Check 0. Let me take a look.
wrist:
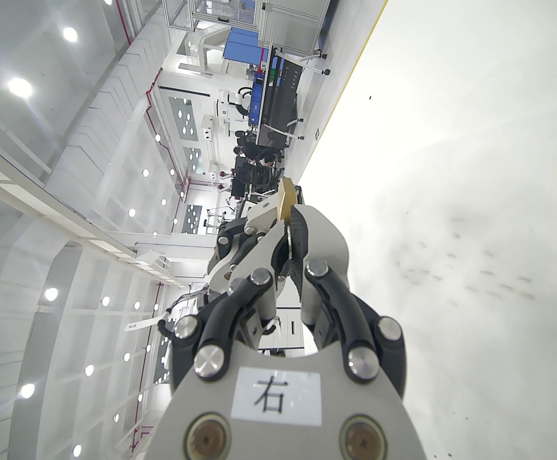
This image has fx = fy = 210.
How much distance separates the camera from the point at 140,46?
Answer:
About 341.0 cm.
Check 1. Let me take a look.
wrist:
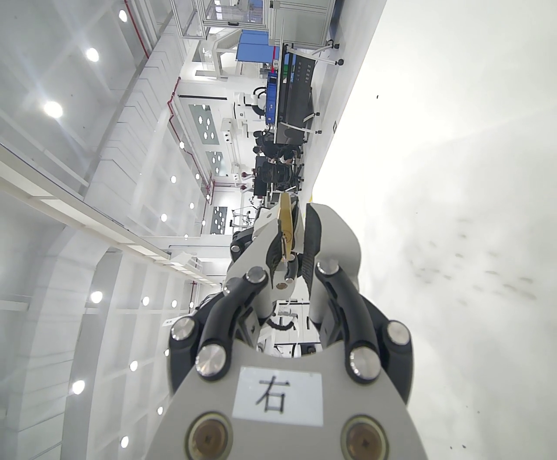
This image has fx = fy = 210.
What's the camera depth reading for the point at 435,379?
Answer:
The camera is 19.0 cm from the point at 435,379.
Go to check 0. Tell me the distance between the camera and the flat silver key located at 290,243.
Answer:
Estimated at 11.9 cm.
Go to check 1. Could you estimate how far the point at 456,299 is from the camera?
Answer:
Looks like 17.1 cm.
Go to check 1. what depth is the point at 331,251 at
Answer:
I'd say 9.7 cm.
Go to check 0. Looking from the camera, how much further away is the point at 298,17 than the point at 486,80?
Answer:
215.9 cm more distance.
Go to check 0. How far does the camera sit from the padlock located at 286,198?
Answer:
It's about 14.1 cm away.
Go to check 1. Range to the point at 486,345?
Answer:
Roughly 14.2 cm.
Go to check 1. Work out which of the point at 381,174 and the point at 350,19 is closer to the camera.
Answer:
The point at 381,174, it seems.
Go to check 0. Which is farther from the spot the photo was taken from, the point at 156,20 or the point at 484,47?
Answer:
The farther one is the point at 156,20.
